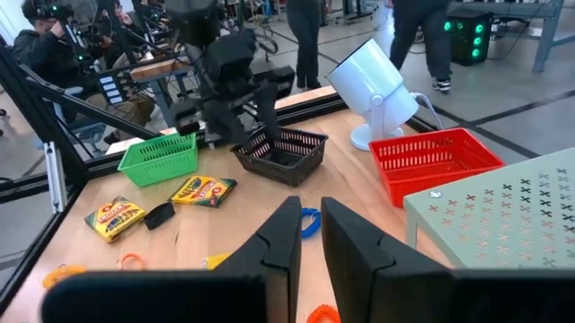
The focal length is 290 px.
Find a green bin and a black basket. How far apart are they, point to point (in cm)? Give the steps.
Green bin: at (158, 160), depth ≈ 57.2 cm
Black basket: at (288, 170), depth ≈ 47.3 cm
Difference in the image plane ≈ 25.6 cm
Depth difference = 57.2 - 47.3 = 9.9 cm
Straight-line distance = √(difference in the image plane² + depth difference²) = √(25.6² + 9.9²) = 27.4 cm
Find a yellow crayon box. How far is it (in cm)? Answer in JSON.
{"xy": [120, 213], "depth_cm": 50.8}
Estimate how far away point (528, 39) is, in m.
3.229
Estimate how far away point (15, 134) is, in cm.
344.8
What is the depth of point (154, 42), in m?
2.178
